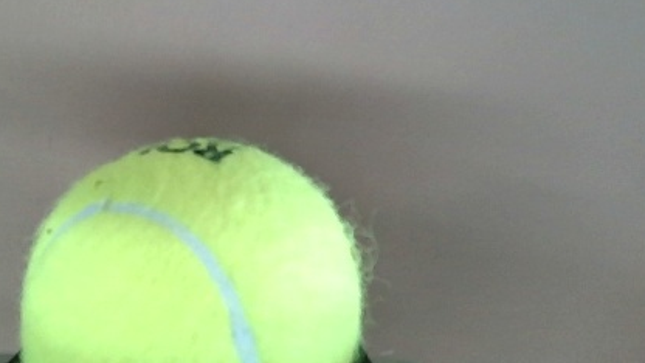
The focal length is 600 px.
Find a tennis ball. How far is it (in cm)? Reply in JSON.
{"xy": [193, 287], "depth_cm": 10.3}
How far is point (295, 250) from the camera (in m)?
0.109
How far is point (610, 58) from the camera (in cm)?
21.8
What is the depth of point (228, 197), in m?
0.112
